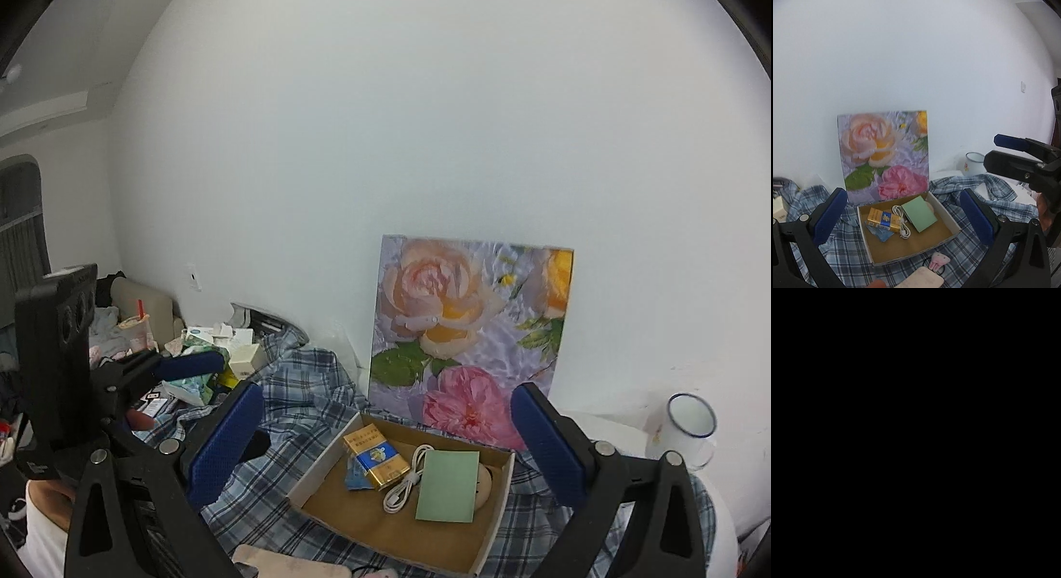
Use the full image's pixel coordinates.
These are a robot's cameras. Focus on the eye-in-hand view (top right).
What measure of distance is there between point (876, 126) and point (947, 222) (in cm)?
36.6

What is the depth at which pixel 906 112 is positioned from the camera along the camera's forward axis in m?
0.45

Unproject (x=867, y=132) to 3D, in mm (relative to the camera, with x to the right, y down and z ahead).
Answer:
(-155, -37, 404)

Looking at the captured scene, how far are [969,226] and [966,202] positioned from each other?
34.3 cm

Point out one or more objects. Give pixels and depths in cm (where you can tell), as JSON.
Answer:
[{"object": "pink plush bunny", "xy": [938, 261], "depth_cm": 22.2}, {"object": "yellow-and-blue packet", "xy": [884, 220], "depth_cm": 29.9}, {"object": "blue plaid cloth", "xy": [841, 243], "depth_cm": 23.8}, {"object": "blue scrap", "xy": [881, 234], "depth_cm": 27.8}, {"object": "open cardboard box", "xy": [948, 214], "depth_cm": 34.7}, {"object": "coiled white cable", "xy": [905, 231]}]

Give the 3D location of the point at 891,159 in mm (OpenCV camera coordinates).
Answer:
(-84, 51, 436)

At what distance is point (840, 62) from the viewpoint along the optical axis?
0.34m

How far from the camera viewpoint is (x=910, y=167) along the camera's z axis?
46.1cm

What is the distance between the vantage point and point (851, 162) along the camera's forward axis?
1.284ft

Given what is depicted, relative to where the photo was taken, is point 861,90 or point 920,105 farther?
point 920,105

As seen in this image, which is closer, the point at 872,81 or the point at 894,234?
the point at 894,234

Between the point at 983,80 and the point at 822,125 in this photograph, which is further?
the point at 983,80

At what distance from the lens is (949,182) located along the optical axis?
509 millimetres

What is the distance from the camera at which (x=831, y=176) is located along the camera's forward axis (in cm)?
43.6

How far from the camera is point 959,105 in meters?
0.58

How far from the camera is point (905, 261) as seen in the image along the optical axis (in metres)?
0.23

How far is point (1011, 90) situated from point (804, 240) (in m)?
1.09

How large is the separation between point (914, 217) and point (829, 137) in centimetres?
37.6
